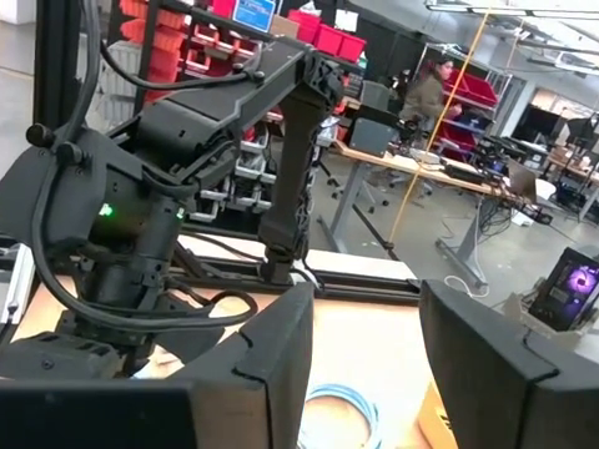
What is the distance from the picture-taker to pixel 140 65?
2.434m

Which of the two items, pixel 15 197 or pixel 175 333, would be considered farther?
pixel 175 333

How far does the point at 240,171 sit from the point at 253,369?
7.657 feet

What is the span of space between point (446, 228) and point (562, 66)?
2800mm

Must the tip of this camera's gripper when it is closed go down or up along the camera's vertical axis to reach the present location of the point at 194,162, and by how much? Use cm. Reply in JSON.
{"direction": "up", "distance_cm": 6.5}

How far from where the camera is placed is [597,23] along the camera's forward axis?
15.093 feet

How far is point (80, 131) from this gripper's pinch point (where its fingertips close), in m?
0.212

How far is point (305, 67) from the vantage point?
439 millimetres

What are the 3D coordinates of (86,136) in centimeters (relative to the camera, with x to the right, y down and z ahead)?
(-12.4, -5.1, 24.3)

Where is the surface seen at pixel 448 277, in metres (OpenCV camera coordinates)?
(1.190, 0.423, 3.132)

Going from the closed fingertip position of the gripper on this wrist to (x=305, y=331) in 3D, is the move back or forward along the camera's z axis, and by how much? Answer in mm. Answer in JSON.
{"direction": "back", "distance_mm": 24}

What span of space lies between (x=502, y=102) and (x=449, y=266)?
9.852 feet

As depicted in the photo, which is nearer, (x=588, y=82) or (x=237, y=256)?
(x=237, y=256)

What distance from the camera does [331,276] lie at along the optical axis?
82.4cm

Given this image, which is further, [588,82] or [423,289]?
[588,82]

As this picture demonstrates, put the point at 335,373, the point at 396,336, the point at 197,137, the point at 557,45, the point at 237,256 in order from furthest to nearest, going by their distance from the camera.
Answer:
the point at 557,45 > the point at 237,256 > the point at 396,336 > the point at 335,373 > the point at 197,137

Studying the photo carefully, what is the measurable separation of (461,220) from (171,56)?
3562 mm

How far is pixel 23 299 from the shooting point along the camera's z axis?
21.48 inches

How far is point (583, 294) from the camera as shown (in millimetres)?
2394

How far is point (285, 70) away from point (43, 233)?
0.271 meters

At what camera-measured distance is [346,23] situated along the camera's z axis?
4644 mm

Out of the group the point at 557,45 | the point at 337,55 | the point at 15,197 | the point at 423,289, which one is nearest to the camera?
the point at 423,289

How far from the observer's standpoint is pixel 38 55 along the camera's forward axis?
0.493m

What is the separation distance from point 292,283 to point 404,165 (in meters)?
1.958

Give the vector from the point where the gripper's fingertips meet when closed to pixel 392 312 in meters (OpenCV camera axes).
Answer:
(0.172, 0.160, 0.700)

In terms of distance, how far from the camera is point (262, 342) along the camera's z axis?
69mm

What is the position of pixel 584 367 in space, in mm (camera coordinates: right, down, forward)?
(43, 22, 58)
